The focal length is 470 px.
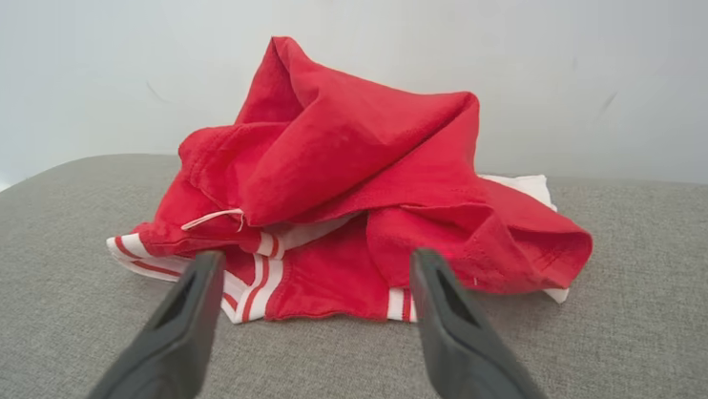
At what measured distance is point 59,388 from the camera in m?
0.205

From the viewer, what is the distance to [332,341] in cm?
20.7

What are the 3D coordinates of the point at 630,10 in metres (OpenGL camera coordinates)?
(0.226, 0.155, -0.392)

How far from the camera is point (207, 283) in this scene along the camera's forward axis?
93mm

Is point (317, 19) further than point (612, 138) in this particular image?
Yes

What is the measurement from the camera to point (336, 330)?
21.2 cm

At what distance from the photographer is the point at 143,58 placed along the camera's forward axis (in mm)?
626

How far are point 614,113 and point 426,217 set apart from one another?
31.8 centimetres

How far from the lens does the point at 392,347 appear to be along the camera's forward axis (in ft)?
0.653

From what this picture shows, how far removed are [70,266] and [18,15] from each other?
23.98 inches

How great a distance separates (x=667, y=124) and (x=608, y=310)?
29.7cm

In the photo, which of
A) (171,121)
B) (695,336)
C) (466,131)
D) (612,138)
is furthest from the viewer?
(171,121)

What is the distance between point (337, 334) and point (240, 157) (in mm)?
119

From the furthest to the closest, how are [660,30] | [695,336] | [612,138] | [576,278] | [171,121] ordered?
[171,121]
[612,138]
[660,30]
[576,278]
[695,336]

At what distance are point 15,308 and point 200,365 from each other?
0.251 metres

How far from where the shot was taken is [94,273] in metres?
0.281

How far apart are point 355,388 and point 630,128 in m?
0.380

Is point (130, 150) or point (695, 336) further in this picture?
point (130, 150)

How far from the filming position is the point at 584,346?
0.189 m

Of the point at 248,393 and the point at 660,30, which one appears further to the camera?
the point at 660,30

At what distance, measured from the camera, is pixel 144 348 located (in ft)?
0.248

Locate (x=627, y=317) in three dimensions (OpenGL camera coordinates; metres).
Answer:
(0.116, -0.050, -0.200)

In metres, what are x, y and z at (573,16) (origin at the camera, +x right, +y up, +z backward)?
(0.188, 0.156, -0.410)
